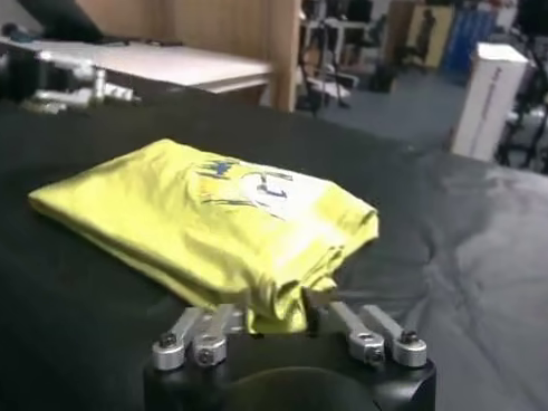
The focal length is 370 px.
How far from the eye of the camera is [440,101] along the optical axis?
4667 millimetres

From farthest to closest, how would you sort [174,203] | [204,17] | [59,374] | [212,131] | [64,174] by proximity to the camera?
[204,17]
[212,131]
[64,174]
[174,203]
[59,374]

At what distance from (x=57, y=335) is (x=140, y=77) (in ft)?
2.74

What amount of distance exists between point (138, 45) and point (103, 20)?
0.71 metres

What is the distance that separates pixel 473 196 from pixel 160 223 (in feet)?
1.25

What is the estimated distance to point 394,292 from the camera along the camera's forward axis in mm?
297

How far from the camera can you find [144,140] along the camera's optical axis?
55.3 cm

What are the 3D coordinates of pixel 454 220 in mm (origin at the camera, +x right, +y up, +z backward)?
(197, -17, -408)

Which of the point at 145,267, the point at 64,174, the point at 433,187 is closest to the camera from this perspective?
the point at 145,267

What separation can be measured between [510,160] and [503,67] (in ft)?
7.55

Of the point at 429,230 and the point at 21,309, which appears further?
the point at 429,230

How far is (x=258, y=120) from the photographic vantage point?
676 mm

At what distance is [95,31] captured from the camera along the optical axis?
57.43 inches

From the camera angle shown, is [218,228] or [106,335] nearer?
[106,335]

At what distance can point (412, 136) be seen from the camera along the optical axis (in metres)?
3.37

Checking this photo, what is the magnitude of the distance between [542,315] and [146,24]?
2.39 metres

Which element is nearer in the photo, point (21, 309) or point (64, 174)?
point (21, 309)

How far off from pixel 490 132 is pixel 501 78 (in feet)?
0.49

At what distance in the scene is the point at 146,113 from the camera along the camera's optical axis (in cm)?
67.4

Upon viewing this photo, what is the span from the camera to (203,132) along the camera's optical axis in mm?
602

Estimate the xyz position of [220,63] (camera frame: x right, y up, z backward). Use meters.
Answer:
(-0.193, 0.507, -1.309)

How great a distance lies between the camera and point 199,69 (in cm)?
115.3

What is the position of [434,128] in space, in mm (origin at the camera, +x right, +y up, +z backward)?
(1558, 741, -3636)
